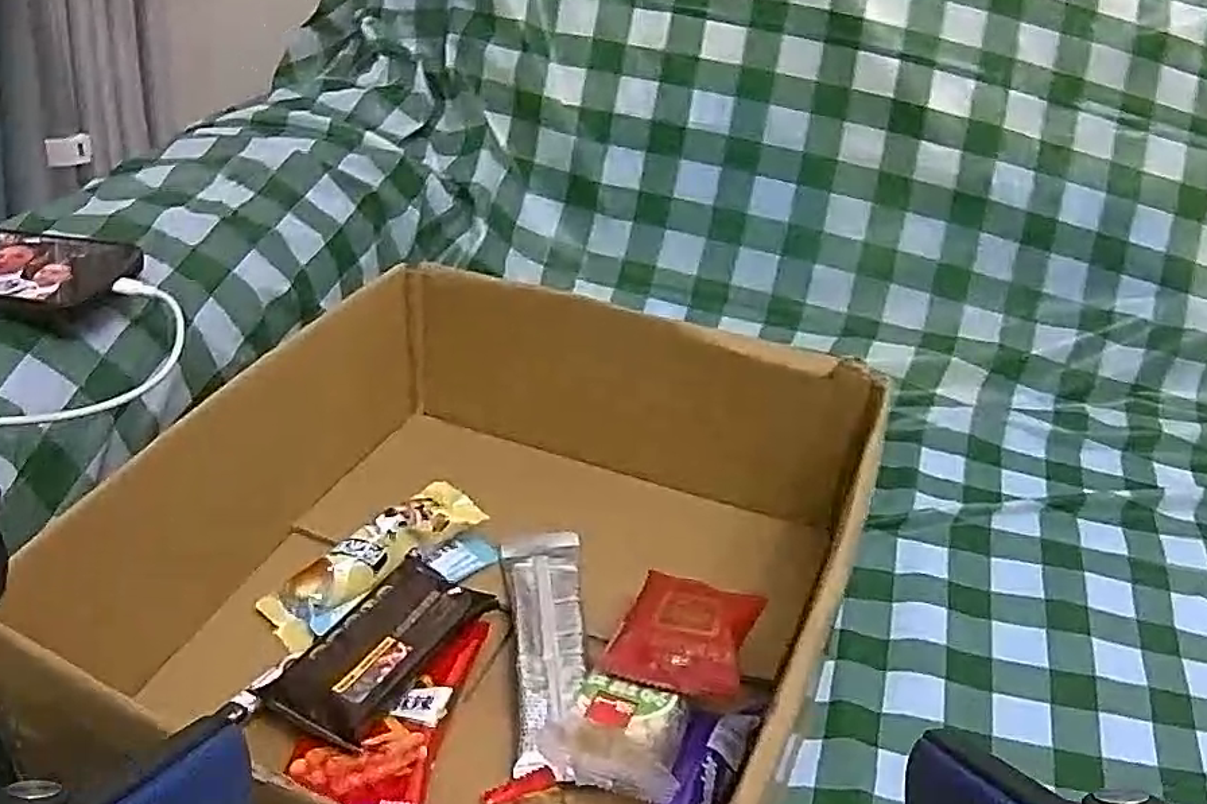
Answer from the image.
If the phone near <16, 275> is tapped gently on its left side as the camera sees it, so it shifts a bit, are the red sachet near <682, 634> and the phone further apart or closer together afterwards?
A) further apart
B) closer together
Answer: B
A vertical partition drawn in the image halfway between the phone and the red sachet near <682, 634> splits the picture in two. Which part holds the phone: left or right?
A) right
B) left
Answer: B
